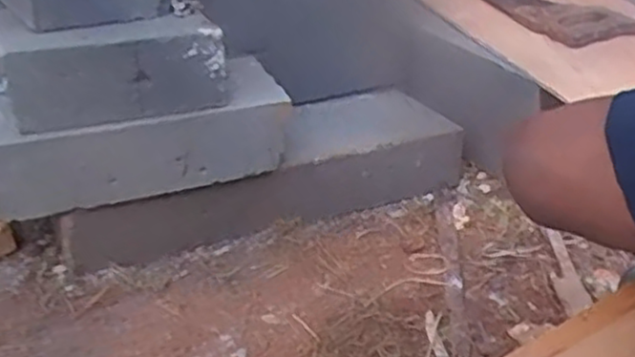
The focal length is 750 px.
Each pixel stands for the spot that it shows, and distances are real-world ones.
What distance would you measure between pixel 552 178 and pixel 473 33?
591mm

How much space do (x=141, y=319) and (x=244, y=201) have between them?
202 millimetres

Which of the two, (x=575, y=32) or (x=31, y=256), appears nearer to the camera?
(x=31, y=256)

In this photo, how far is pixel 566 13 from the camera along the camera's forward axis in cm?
108.5

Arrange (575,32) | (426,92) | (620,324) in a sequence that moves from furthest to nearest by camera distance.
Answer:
(426,92)
(575,32)
(620,324)

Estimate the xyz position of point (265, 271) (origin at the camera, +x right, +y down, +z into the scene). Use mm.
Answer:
(-64, 116, 937)

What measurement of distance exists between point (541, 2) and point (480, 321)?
1.717ft

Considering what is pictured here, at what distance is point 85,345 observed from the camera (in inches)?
32.44

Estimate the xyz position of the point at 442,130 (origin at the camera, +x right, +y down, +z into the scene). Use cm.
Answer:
(18.5, -7.1, 110.0)

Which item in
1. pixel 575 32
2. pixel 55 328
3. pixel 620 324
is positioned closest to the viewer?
pixel 620 324

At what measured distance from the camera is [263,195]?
983 mm

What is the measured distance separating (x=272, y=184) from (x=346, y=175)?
112mm

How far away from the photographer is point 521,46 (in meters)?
1.080

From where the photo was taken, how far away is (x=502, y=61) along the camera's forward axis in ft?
3.544

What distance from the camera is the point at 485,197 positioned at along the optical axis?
1109 millimetres

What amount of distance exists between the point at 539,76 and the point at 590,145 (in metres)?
0.532

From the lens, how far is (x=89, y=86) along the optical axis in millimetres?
821

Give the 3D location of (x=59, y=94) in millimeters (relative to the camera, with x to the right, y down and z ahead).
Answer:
(-277, -90, 807)

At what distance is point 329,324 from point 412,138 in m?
0.340

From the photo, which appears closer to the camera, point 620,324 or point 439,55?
point 620,324

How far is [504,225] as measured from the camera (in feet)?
3.385

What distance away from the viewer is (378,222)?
1.053m
